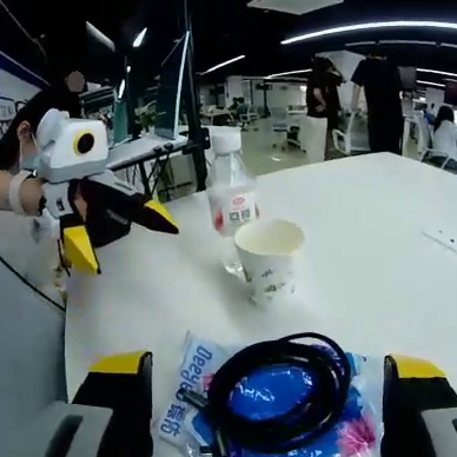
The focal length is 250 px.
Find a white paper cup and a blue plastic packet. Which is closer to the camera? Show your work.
White paper cup: at (269, 262), depth: about 22.9 cm
Blue plastic packet: at (265, 450), depth: about 11.8 cm
Comparison: 11.8 < 22.9
Closer to the camera: blue plastic packet
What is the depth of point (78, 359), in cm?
20.8
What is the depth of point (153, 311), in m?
0.277
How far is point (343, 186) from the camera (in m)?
0.585
